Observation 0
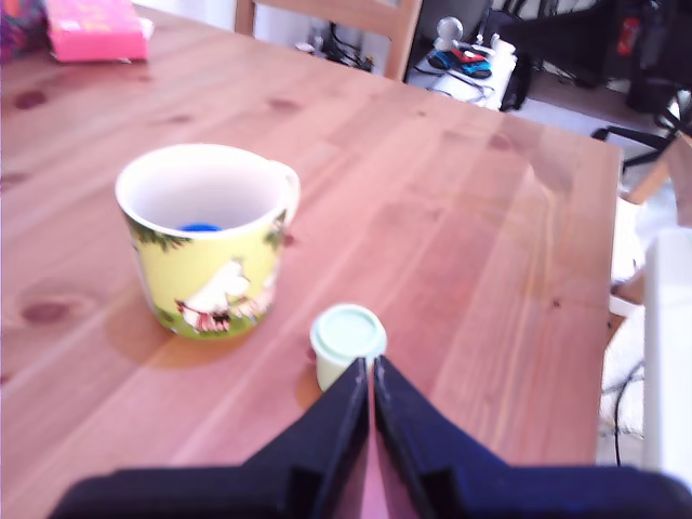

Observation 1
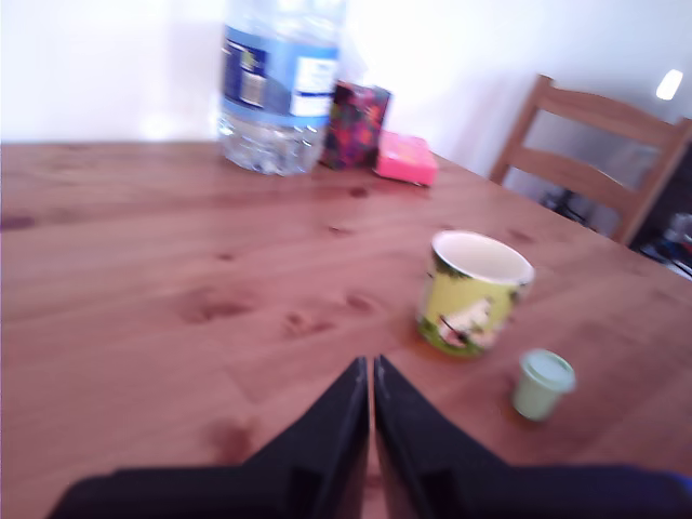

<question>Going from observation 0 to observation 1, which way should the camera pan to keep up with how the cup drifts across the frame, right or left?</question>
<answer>Right.</answer>
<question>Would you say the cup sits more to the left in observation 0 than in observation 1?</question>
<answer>Yes.</answer>
